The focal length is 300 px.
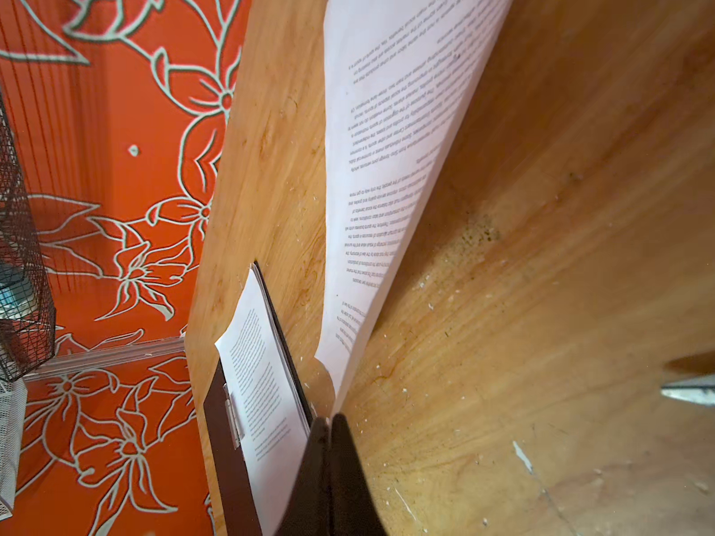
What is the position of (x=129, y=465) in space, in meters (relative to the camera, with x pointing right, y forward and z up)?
(-0.562, 0.702, -0.455)

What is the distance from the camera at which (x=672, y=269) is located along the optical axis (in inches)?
4.60

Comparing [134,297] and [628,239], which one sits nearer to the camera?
[628,239]

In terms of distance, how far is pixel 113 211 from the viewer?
0.52 m

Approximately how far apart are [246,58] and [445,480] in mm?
498

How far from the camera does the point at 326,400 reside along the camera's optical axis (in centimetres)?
29.1

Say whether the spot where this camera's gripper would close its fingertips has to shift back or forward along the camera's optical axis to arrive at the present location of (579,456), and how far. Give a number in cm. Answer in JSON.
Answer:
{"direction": "forward", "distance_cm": 4.6}

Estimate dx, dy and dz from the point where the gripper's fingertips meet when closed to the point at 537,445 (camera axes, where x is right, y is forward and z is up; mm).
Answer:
(94, 58, -31)

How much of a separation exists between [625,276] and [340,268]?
178 mm

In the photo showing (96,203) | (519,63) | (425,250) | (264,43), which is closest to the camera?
(519,63)

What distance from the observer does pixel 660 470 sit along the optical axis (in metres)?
0.12

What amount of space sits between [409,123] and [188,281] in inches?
29.08

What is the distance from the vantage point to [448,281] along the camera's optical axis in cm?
18.4

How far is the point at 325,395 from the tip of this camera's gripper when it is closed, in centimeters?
20.9

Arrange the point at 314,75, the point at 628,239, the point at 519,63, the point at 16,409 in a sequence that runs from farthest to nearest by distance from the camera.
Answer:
the point at 16,409 > the point at 314,75 > the point at 519,63 > the point at 628,239

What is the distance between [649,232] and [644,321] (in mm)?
31

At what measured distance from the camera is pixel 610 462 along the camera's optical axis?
13.4 cm

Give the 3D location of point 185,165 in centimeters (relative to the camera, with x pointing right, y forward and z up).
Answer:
(-32.1, 52.7, 17.7)

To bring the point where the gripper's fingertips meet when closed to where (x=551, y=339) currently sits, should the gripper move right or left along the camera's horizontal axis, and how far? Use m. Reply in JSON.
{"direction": "right", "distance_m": 0.097}

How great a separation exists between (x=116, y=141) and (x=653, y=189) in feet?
2.02

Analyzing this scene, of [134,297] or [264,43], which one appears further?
[134,297]

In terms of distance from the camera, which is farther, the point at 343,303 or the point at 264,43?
the point at 264,43

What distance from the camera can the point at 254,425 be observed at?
17.05 inches

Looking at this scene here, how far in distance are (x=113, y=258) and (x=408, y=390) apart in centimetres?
68.2

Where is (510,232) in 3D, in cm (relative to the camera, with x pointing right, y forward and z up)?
(7.5, 15.7, 1.7)

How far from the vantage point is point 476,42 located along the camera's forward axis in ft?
0.53

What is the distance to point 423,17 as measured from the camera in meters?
0.18
